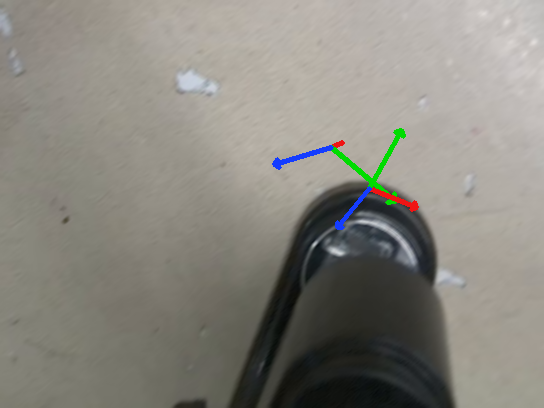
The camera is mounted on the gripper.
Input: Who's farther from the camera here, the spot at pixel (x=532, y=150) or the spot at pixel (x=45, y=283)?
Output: The spot at pixel (x=45, y=283)
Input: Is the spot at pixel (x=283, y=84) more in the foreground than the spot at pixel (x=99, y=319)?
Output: Yep
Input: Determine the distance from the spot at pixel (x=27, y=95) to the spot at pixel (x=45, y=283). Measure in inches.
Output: 1.9 inches
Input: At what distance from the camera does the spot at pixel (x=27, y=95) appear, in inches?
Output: 5.2 inches
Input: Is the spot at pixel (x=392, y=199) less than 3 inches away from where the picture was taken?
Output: Nope
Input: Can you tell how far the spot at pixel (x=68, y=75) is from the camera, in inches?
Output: 5.1 inches
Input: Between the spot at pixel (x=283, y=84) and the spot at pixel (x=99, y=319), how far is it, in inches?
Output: 3.1 inches
